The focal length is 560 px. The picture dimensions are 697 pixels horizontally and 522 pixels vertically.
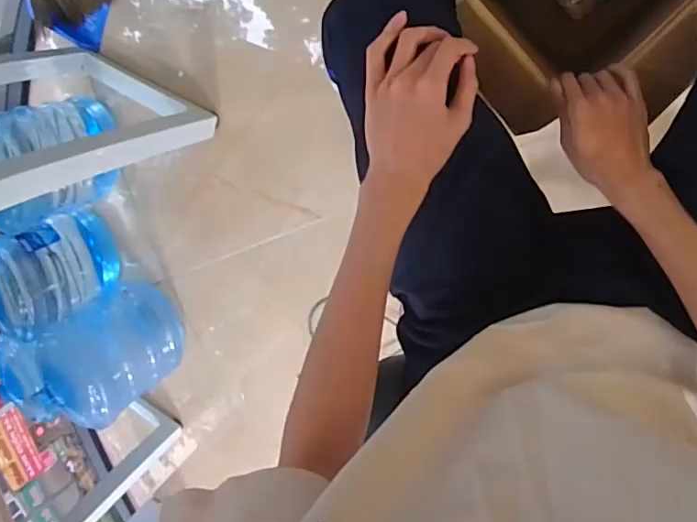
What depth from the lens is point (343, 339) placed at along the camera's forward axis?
17.45 inches

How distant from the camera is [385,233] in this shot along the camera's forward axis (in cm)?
45.9

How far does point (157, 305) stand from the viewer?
1370 mm

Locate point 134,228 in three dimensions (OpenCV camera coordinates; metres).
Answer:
(-0.557, -0.065, 1.377)

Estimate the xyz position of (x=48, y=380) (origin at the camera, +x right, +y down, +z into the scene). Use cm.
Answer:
(-69.8, 28.5, 113.3)

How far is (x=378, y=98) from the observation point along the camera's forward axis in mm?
447

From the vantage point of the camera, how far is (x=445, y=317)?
527mm

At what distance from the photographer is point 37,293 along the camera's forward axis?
3.755 ft

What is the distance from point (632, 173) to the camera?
1.481 ft

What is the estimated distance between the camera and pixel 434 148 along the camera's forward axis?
0.45 metres

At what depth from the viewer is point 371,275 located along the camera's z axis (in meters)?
0.45

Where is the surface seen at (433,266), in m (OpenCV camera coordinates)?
(0.083, 0.006, 0.546)
